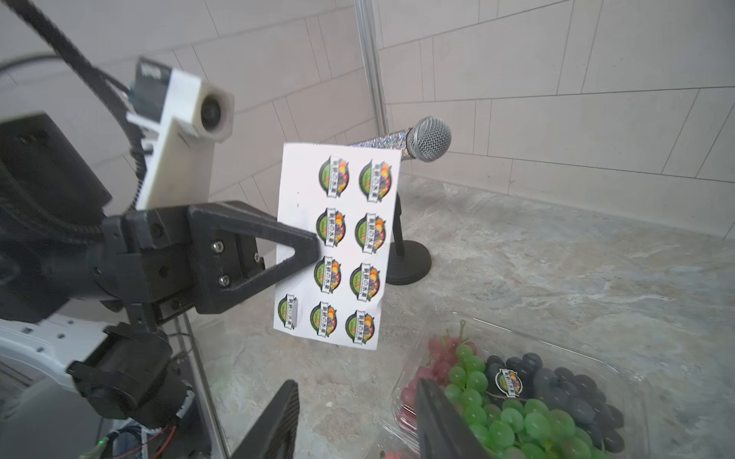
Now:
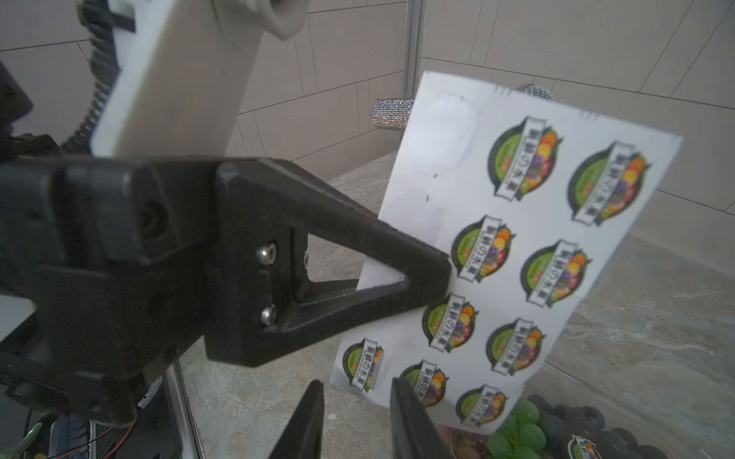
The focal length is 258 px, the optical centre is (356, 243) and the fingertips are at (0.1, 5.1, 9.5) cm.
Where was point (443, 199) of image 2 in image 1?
[304, 204]
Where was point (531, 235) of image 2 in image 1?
[352, 213]
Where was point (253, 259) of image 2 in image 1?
[209, 249]
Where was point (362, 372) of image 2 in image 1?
[289, 317]
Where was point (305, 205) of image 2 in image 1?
[230, 219]
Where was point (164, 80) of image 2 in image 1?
[168, 170]
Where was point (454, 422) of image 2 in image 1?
[349, 342]
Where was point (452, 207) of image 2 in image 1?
[310, 207]
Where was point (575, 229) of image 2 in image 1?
[371, 206]
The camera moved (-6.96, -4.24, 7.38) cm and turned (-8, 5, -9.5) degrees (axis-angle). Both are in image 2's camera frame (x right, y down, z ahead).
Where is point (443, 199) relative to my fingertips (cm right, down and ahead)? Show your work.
In image 1: (304, 204)
Lens distortion: small
With the camera's turn undone = (304, 204) rotated by (8, -5, 9.5) degrees = (289, 154)
Disparity in x = 289 - 443 = -154 px
Pixels from centre = 289 - 356 = -67 px
Depth = (focal length · move right - pixels from centre · move ahead) / disparity = (258 · (-6.96) - (-67) · 7.38) / (-154) = (-1795.68 - (-494.46)) / (-154) = -1301.22 / (-154) = 8.4 cm
Right of the camera ≈ 2.9 cm
Down from the camera ≈ -1.3 cm
From the fingertips = (right, down, depth) - fingertips = (2.9, -1.3, 8.4) - (0.1, 5.1, 9.5) = (2.8, -6.4, -1.1) cm
Between the fingers? no
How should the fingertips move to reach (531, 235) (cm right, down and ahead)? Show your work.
In image 1: (352, 213)
Lens distortion: small
With the camera's turn undone = (352, 213) rotated by (8, -5, 9.5) degrees = (337, 173)
Disparity in x = 337 - 531 = -194 px
Pixels from centre = 337 - 356 = -19 px
Depth = (focal length · move right - pixels from centre · move ahead) / disparity = (258 · (-6.96) - (-19) · 7.38) / (-194) = (-1795.68 - (-140.22)) / (-194) = -1655.46 / (-194) = 8.5 cm
Right of the camera = (x - centre x) · depth / focal length = (531 - 356) · 8.5 / 258 = 5.8 cm
Down from the camera = (y - centre y) · depth / focal length = (235 - 243) · 8.5 / 258 = -0.3 cm
From the fingertips = (right, down, depth) - fingertips = (5.8, -0.3, 8.5) - (0.1, 5.1, 9.5) = (5.7, -5.4, -1.0) cm
Between the fingers? no
